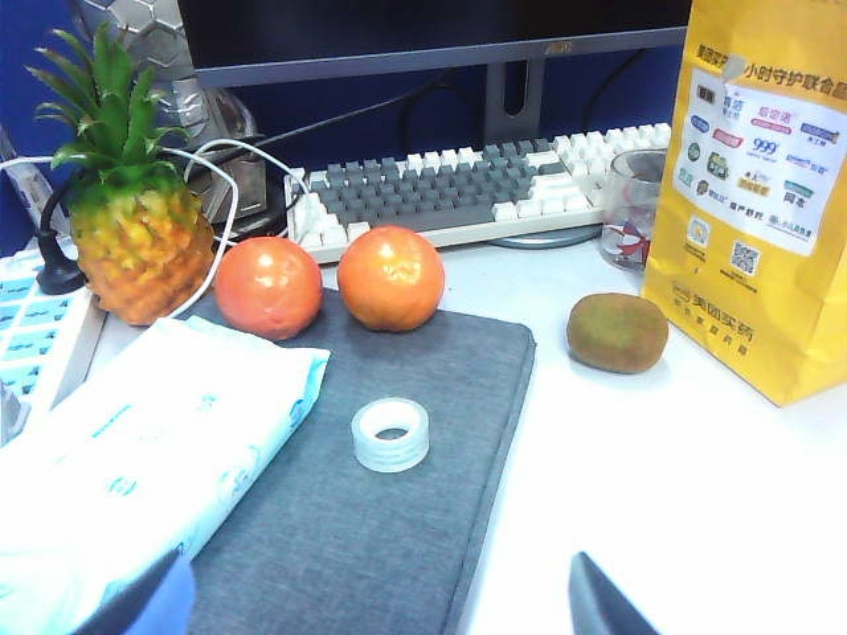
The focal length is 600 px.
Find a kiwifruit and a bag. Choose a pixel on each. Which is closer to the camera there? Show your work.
Kiwifruit: pixel (618, 332), depth ≈ 42.7 cm
Bag: pixel (768, 199), depth ≈ 37.3 cm
Comparison: 37.3 < 42.7
Closer to the camera: bag
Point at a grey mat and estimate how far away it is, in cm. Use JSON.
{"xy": [359, 531], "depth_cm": 32.6}
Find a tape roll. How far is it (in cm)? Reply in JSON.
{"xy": [391, 434], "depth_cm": 37.5}
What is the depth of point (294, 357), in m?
0.39
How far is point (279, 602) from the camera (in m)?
0.29
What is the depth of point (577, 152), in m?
0.66
